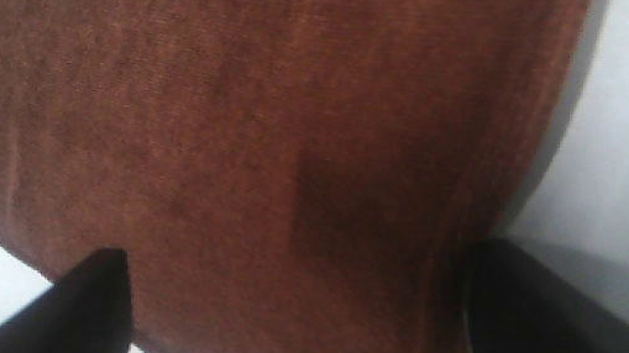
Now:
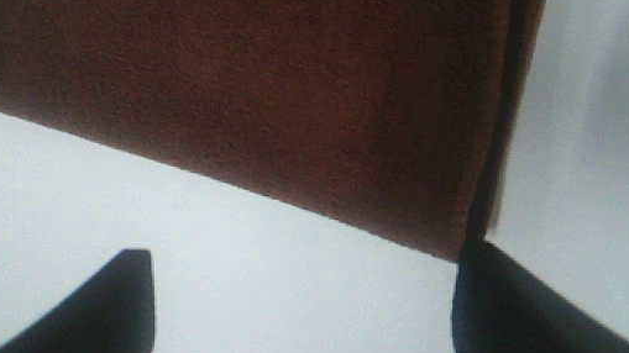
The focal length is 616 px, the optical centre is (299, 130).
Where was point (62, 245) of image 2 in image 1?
out of view
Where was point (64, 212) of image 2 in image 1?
out of view
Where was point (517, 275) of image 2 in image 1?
on the gripper
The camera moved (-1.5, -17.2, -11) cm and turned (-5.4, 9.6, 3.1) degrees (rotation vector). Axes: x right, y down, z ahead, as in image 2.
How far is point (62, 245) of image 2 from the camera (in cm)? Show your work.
Same point in image 1: out of view, so can't triangulate
Depth: about 27.8 cm
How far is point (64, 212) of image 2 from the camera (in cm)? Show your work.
Same point in image 1: out of view, so can't triangulate
Depth: about 27.2 cm
